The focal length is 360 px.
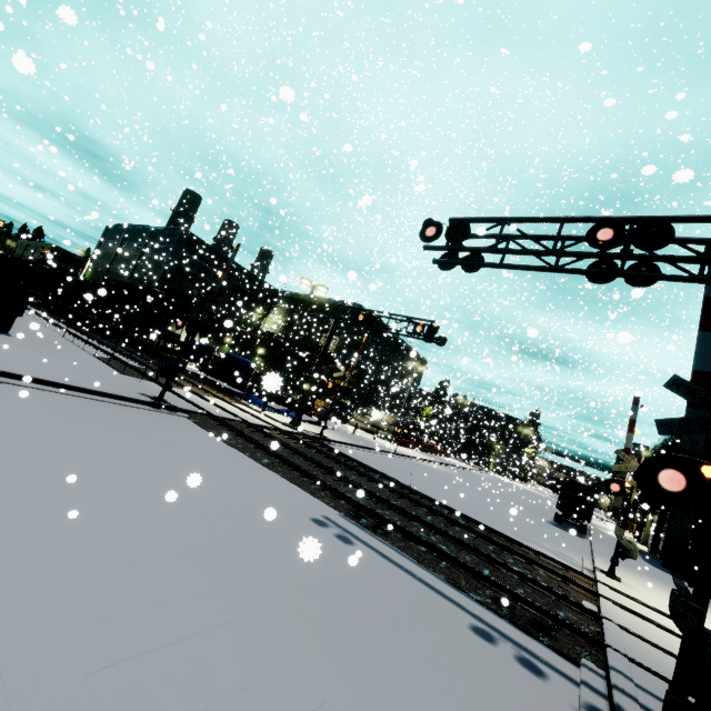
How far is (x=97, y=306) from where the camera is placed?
3709cm

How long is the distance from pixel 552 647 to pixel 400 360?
168ft

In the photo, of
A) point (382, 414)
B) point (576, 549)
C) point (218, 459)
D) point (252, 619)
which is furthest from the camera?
point (382, 414)

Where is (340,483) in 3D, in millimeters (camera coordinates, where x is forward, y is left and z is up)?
(13438, 567, -4850)

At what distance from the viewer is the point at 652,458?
5.37 m

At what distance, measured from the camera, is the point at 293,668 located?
13.4ft

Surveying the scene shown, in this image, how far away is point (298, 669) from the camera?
13.4 feet

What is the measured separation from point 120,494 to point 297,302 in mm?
46684

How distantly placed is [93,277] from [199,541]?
61.2m

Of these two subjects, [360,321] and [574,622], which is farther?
[360,321]

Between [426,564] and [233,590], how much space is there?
5.41 meters

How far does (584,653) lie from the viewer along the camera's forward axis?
23.1 feet

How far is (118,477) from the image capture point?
716cm

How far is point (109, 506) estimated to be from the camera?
19.6 ft

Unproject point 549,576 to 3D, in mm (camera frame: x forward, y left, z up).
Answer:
(11672, -6365, -7240)

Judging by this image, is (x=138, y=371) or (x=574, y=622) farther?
(x=138, y=371)

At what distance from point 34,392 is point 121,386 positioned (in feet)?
14.8

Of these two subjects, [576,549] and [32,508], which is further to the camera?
[576,549]

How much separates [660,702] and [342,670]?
580cm

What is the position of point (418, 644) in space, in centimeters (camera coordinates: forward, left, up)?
(541, -96, -440)

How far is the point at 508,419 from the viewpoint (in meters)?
73.8

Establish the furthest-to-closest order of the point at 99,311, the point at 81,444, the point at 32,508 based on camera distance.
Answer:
the point at 99,311, the point at 81,444, the point at 32,508

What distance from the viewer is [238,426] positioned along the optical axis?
16.9 m
